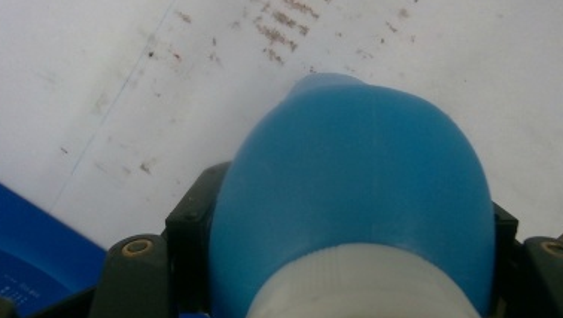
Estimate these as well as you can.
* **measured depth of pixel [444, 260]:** 0.065 m
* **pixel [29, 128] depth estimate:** 0.236 m
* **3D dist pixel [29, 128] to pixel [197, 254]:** 0.227 m
